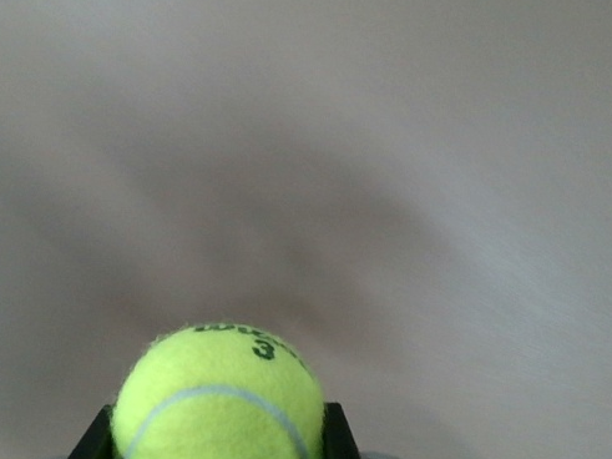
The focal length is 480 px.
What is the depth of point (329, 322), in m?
0.222
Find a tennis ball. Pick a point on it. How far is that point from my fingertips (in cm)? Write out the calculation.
Where the fingertips would meet: at (222, 423), depth: about 16.4 cm
Tennis ball: at (218, 408), depth: about 11.6 cm
Forward = object depth - fingertip depth = 11.6 - 16.4 = -4.8 cm
Right of the fingertips: about 0.2 cm
Down from the fingertips: about -2.1 cm
Distance = sqrt(forward^2 + right^2 + down^2) = sqrt((-4.8)^2 + 0.2^2 + (-2.1)^2) = 5.2 cm
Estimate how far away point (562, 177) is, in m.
0.199
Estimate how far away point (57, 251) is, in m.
0.254
